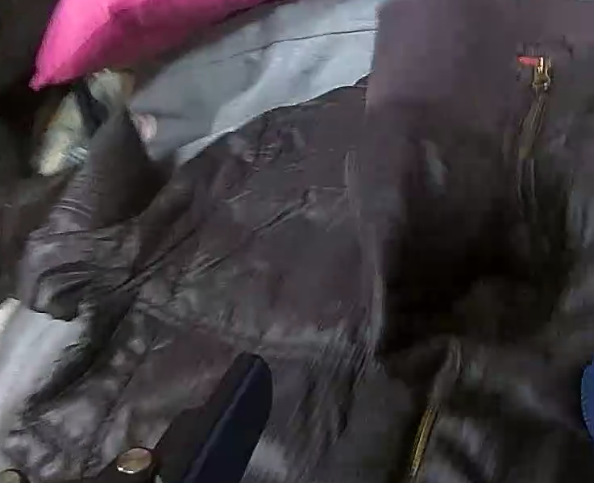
[request] Is point column 447, row 460 or is point column 280, row 408 the farther one from the camera? Return JSON.
[reply] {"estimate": "point column 280, row 408"}
[request] Identify the one closer to the camera: point column 84, row 39 or point column 553, row 23. Return JSON.
[reply] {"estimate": "point column 553, row 23"}
[request] Tell me how far into the scene point column 135, row 173 sits, measured from the camera. Use cm. Return JSON.
[reply] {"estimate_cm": 36.7}
[request] How far off is point column 144, row 110 from whoever took this picture, in cm? Return JSON.
[reply] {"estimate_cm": 54.2}
[request] Could you work out the distance between point column 144, row 110 and point column 84, row 39, in cm? Return JSON.
[reply] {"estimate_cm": 13.5}
[request] what depth is point column 179, row 228 at
Use cm. Return JSON.
[reply] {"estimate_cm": 33.7}
